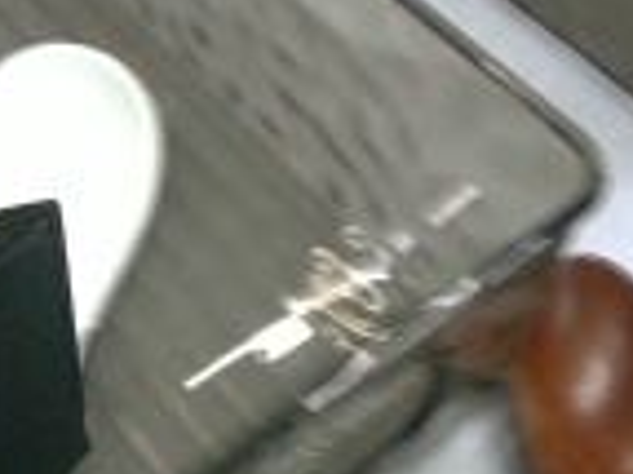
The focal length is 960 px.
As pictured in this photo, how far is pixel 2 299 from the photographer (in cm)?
8.0

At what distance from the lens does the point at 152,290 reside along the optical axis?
0.729 ft

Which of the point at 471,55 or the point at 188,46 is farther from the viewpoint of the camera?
the point at 188,46

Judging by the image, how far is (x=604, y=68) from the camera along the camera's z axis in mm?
264

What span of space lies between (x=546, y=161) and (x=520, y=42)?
121 millimetres

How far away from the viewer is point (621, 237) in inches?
9.33

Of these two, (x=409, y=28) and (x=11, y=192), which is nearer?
(x=409, y=28)

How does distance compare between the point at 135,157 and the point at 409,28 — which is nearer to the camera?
the point at 409,28

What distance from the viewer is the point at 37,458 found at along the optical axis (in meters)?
0.084

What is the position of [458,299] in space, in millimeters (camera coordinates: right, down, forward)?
(21, 9, 138)

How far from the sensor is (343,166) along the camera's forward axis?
22.4 centimetres

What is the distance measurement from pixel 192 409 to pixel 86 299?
0.031m

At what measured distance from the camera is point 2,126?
217 mm

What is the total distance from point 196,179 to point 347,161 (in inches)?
1.58

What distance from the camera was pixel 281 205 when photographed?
23.7cm

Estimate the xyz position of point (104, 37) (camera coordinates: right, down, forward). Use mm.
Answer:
(-55, -53, 263)

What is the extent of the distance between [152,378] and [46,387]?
12.7 cm

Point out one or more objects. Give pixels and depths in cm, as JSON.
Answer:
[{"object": "white spoon", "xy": [55, 170], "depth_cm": 21.4}]
